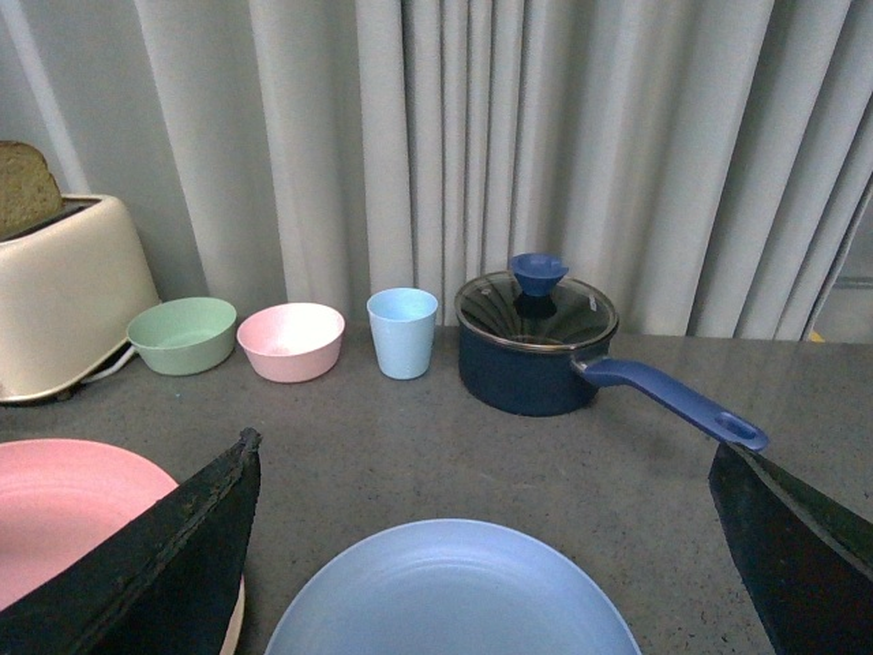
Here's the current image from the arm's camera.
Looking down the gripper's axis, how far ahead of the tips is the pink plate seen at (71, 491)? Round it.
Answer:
Projected onto the approach axis, the distance from the fingertips to the pink plate seen at (71, 491) comes to 9 inches.
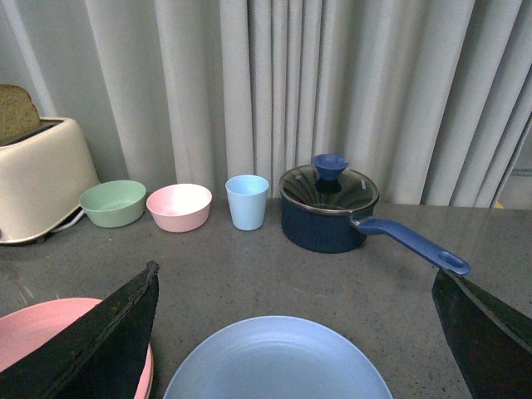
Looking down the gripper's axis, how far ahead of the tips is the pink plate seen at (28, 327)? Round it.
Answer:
Projected onto the approach axis, the distance from the fingertips to the pink plate seen at (28, 327) comes to 7 inches.
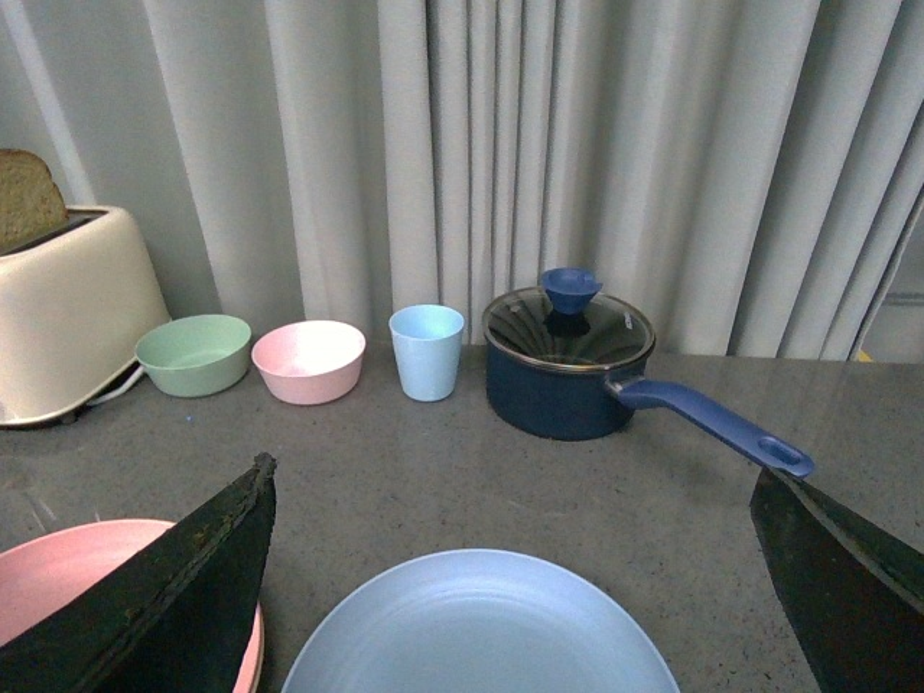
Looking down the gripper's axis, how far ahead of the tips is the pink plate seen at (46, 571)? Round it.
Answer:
Projected onto the approach axis, the distance from the fingertips to the pink plate seen at (46, 571) comes to 7 inches.
